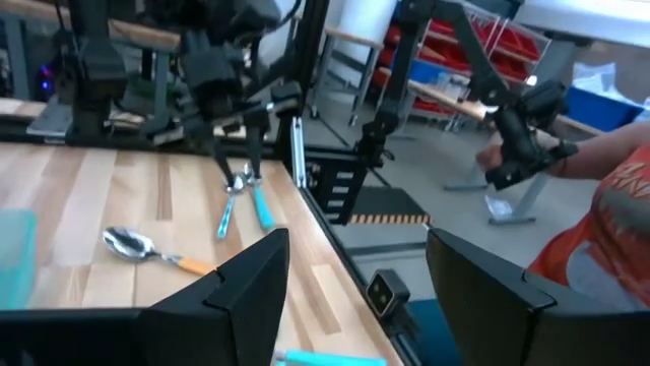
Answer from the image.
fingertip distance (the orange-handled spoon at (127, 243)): 38.7cm
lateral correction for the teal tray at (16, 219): left
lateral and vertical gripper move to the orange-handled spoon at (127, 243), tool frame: 25.5cm to the left / 14.5cm down
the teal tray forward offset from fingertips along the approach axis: 19.7cm
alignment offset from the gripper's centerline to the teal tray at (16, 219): 32.2cm to the left / 8.7cm down
